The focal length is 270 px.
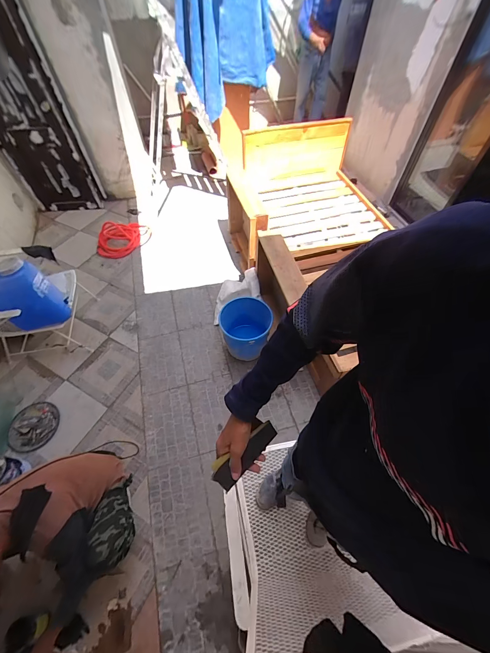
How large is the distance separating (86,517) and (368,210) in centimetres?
252.7

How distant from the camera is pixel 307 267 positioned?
6.049 feet

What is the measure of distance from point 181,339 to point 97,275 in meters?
1.002

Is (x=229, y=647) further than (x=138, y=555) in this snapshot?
No

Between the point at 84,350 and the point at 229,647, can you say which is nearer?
the point at 229,647

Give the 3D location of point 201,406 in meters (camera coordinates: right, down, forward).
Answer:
(-0.272, 0.498, 1.706)

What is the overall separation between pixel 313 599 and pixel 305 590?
0.108 ft

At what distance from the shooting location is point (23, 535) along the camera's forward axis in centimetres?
93.3

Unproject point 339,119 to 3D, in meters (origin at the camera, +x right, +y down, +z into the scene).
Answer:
(0.715, -1.576, 2.068)

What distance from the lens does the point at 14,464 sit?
1.393m

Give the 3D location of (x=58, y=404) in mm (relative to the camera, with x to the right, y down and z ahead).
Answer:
(-1161, 483, 1694)

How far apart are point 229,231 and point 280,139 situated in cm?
85.7

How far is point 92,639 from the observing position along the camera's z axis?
1.132 m

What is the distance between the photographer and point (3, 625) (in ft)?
3.501

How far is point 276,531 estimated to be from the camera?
3.493 feet

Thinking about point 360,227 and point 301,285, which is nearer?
point 301,285

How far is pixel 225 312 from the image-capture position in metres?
1.646

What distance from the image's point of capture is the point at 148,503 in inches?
55.70

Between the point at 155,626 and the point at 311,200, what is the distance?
2.738m

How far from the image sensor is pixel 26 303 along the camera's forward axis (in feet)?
4.802

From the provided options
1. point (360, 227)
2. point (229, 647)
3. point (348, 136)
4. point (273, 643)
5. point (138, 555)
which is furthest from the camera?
point (348, 136)

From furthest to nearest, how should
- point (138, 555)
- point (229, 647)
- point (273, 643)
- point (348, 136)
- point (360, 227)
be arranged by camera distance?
point (348, 136)
point (360, 227)
point (138, 555)
point (229, 647)
point (273, 643)

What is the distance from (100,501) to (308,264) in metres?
1.709
